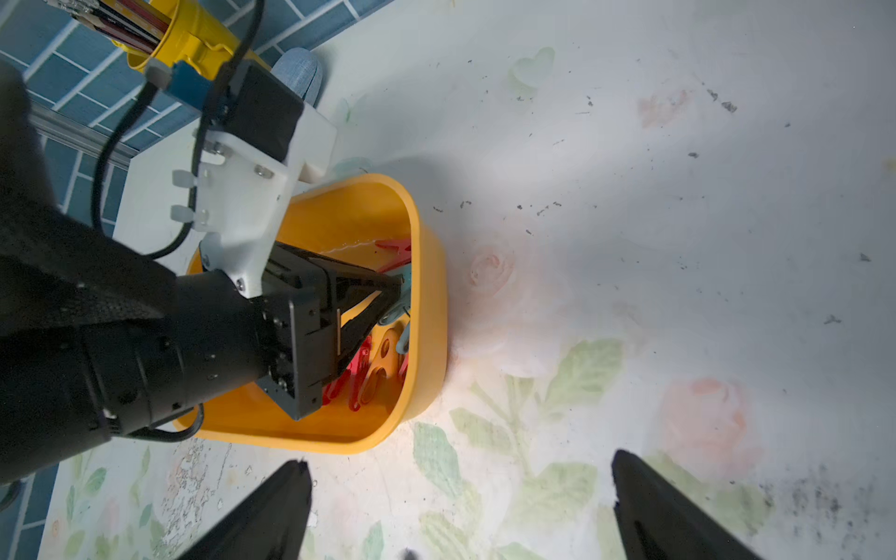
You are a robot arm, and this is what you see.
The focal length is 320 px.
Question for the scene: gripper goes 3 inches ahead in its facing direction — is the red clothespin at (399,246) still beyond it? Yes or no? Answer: Yes.
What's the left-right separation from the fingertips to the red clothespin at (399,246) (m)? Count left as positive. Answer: +0.044
